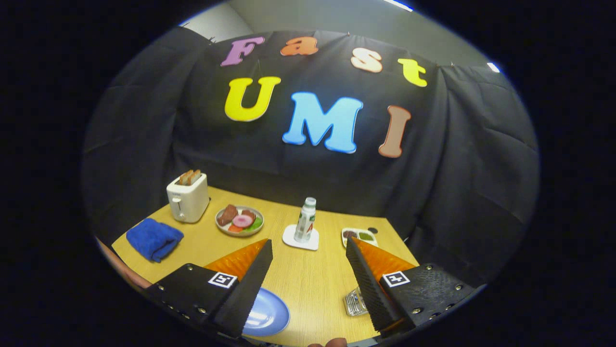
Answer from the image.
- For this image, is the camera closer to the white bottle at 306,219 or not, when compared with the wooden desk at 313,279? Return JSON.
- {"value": false}
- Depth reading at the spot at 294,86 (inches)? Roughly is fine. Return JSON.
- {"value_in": 24}
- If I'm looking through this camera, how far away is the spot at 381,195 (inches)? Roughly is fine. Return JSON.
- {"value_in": 31}
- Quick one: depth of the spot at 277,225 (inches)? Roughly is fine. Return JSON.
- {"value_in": 27}
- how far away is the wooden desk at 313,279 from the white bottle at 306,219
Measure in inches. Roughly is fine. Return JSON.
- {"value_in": 9}
